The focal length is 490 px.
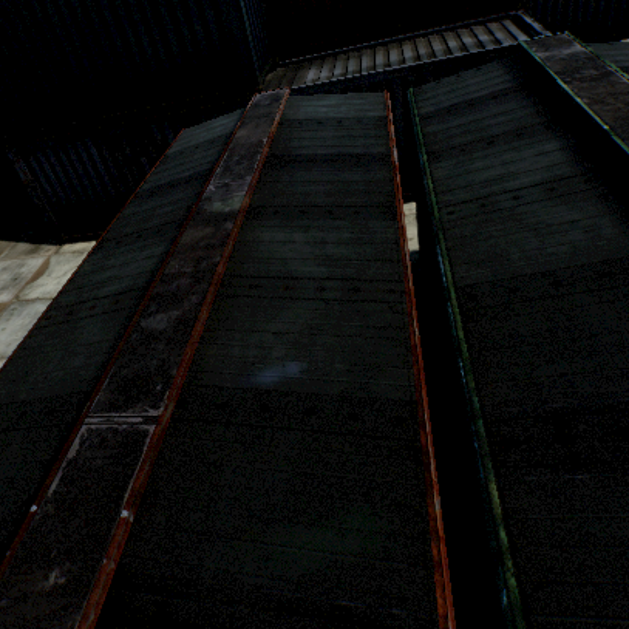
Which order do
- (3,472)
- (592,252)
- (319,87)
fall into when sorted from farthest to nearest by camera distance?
(319,87), (592,252), (3,472)

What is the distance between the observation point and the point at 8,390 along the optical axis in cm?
353

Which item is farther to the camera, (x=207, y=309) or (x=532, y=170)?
(x=532, y=170)

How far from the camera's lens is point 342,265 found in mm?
3978

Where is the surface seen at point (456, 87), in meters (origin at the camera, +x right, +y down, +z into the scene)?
(1.81, -2.96, 6.48)

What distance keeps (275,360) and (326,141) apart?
359 centimetres

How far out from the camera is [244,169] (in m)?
5.08

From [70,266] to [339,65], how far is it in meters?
8.28

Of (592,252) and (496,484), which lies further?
(592,252)

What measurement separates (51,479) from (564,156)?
4.58m

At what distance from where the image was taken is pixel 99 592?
2.04 meters

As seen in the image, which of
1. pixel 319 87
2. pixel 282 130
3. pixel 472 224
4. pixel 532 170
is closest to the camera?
pixel 472 224

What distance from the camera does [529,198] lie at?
4177mm

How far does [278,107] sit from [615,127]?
384 cm

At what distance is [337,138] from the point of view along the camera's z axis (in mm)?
5919

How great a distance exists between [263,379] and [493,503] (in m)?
1.37

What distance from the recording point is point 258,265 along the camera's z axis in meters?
4.00

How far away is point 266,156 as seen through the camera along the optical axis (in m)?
5.60

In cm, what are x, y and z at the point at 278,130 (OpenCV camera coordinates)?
(-47, -238, 620)

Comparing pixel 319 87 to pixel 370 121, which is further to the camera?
pixel 319 87

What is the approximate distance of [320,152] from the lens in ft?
18.5

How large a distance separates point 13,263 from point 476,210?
1302 cm

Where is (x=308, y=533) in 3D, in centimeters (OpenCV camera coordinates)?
(-4, 101, 240)
